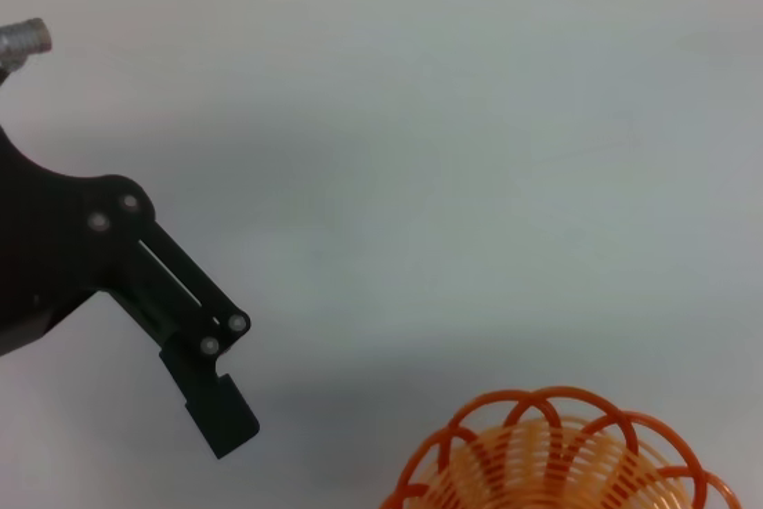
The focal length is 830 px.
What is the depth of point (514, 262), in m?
0.362
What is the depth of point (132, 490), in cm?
30.1
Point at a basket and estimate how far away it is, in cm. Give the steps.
Location: (553, 500)
Opposite edges: (393, 491), (731, 491)
Span in pixels = 731 - 393 = 338 px
True span ~ 11.2 cm
Distance = focal length * true span / span in pixels = 830 * 11.2 / 338 = 27.5 cm
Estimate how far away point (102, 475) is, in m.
0.303
